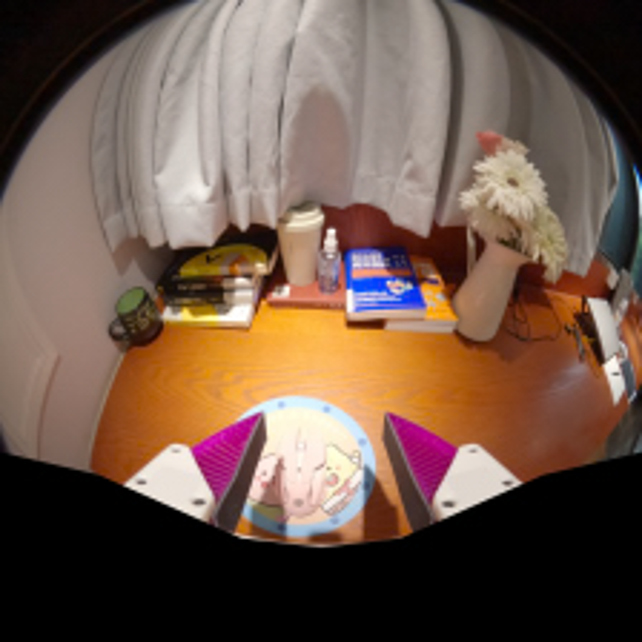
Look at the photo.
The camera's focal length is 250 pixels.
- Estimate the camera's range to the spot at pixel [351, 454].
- 315 millimetres
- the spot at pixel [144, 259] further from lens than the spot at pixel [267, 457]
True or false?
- true
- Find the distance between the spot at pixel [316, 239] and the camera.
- 450 millimetres
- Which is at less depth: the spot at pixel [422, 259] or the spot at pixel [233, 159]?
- the spot at pixel [233, 159]
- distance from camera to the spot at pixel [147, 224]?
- 303 millimetres
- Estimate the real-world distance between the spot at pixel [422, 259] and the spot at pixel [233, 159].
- 478 millimetres
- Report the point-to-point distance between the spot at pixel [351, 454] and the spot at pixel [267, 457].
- 117 millimetres
